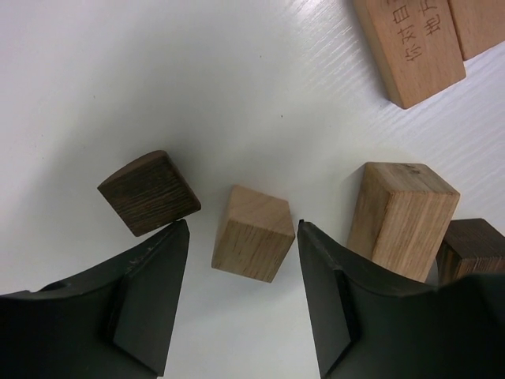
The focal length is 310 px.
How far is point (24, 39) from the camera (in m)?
0.118
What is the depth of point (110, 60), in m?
0.122
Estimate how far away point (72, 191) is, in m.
0.151
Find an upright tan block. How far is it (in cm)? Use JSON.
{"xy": [402, 217], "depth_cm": 12.6}
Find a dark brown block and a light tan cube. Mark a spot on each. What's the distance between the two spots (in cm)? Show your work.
Dark brown block: at (150, 193), depth ≈ 13.4 cm
Light tan cube: at (252, 233), depth ≈ 12.7 cm
Difference in the image plane ≈ 4.7 cm
Depth difference = 13.4 − 12.7 = 0.7 cm
Total distance = √(difference in the image plane² + depth difference²) = √(4.7² + 0.7²) = 4.8 cm
